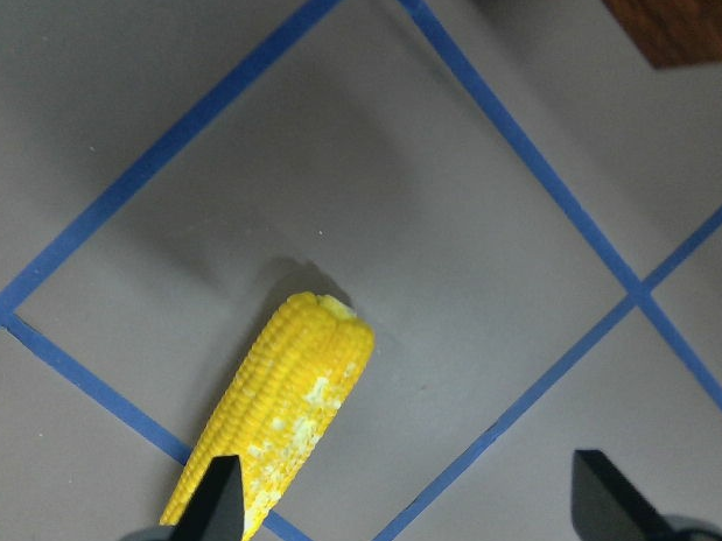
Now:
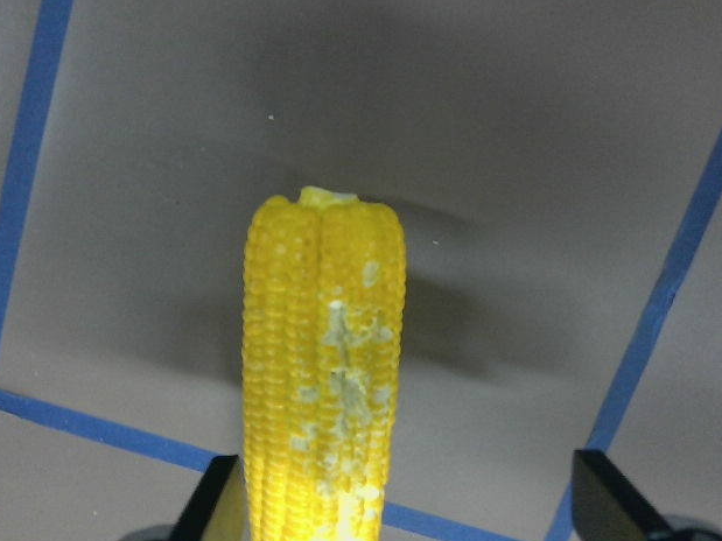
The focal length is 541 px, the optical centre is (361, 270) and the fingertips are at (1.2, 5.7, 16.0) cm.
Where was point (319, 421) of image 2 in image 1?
[274, 443]
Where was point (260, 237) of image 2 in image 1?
[294, 318]
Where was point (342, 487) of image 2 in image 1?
[265, 488]
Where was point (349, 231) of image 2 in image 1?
[350, 340]
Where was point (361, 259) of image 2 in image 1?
[349, 359]
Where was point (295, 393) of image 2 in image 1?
[269, 421]
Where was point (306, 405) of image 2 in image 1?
[272, 430]
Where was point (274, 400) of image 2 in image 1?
[251, 418]
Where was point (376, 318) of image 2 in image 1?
[338, 395]
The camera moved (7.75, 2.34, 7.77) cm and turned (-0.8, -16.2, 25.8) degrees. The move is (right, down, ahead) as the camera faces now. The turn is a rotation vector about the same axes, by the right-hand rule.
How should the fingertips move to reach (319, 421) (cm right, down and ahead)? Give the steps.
Same point in image 1: (274, 443)
Lens distortion: small
With the camera's turn undone = (274, 443) rotated by (0.8, 16.2, -25.8) degrees = (506, 424)
Disparity in x = 506 - 319 = 187 px
Pixels from centre = 506 - 361 = 145 px
Depth = (focal length * move right - pixels from centre * move ahead) / disparity = (541 * 7.75 - 145 * 7.77) / 187 = (4192.75 - 1126.65) / 187 = 3066.1 / 187 = 16.4 cm
Right of the camera = (x - centre x) * depth / focal length = (319 - 361) * 16.4 / 541 = -1.3 cm
Down from the camera = (y - centre y) * depth / focal length = (421 - 270) * 16.4 / 541 = 4.6 cm
From the fingertips = (right, down, depth) - fingertips = (-1.3, 4.6, 16.4) - (1.2, 5.7, 16.0) = (-2.5, -1.1, 0.4) cm
Between the fingers? maybe
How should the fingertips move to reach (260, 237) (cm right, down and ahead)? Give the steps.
Same point in image 1: (294, 318)
Lens distortion: small
With the camera's turn undone = (294, 318) rotated by (0.8, 16.2, -25.8) degrees = (469, 301)
Disparity in x = 469 - 260 = 209 px
Pixels from centre = 469 - 361 = 108 px
Depth = (focal length * move right - pixels from centre * move ahead) / disparity = (541 * 7.75 - 108 * 7.77) / 209 = (4192.75 - 839.16) / 209 = 3353.59 / 209 = 16.0 cm
Right of the camera = (x - centre x) * depth / focal length = (260 - 361) * 16.0 / 541 = -3.0 cm
Down from the camera = (y - centre y) * depth / focal length = (237 - 270) * 16.0 / 541 = -1.0 cm
From the fingertips = (right, down, depth) - fingertips = (-3.0, -1.0, 16.0) - (1.2, 5.7, 16.0) = (-4.2, -6.7, 0.0) cm
Between the fingers? no
